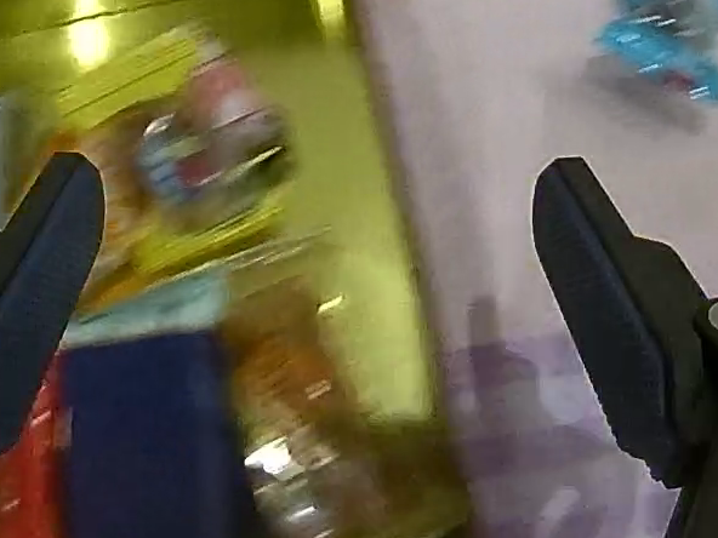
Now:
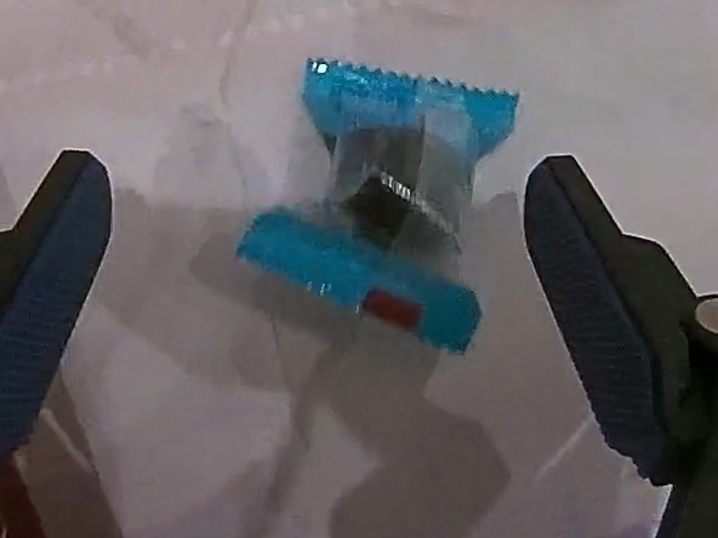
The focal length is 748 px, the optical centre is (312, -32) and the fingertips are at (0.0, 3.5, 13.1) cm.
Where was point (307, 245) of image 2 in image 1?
[632, 38]
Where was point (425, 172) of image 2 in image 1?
[696, 18]
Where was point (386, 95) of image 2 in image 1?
out of view
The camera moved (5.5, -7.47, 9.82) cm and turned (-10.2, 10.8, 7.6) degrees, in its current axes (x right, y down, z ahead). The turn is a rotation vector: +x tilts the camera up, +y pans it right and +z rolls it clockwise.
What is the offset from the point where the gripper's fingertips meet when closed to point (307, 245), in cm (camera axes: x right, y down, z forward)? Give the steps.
Same point in image 1: (632, 38)
Lens distortion: noticeable, but triangulation still works here
With the camera's turn undone = (632, 38) rotated by (10.2, -10.8, -7.6) degrees = (474, -127)
Disparity in y = -127 - 245 = -372 px
Pixels from centre = -127 - (-32) = -95 px
Depth = (focal length * move down - pixels from centre * move ahead) / disparity = (748 * (-7.47) - (-95) * 9.82) / (-372) = (-5587.56 - (-932.9)) / (-372) = -4654.66 / (-372) = 12.5 cm
Right of the camera: about -0.1 cm
Down from the camera: about 4.9 cm
From the fingertips = (right, down, depth) - fingertips = (-0.1, 4.9, 12.5) - (0.0, 3.5, 13.1) = (-0.1, 1.4, -0.6) cm
Would closing now pinch that exact spot? maybe
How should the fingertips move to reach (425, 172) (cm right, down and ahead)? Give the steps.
Same point in image 1: (696, 18)
Lens distortion: noticeable, but triangulation still works here
With the camera's turn undone = (696, 18) rotated by (10.2, -10.8, -7.6) degrees = (529, -154)
Disparity in y = -154 - 172 = -326 px
Pixels from centre = -154 - (-32) = -122 px
Depth = (focal length * move down - pixels from centre * move ahead) / disparity = (748 * (-7.47) - (-122) * 9.82) / (-326) = (-5587.56 - (-1198.04)) / (-326) = -4389.52 / (-326) = 13.5 cm
Right of the camera = (x - centre x) * depth / focal length = (425 - 312) * 13.5 / 748 = 2.0 cm
Down from the camera = (y - centre y) * depth / focal length = (172 - (-32)) * 13.5 / 748 = 3.7 cm
From the fingertips = (right, down, depth) - fingertips = (2.0, 3.7, 13.5) - (0.0, 3.5, 13.1) = (2.0, 0.2, 0.4) cm
Would closing now pinch that exact spot? maybe
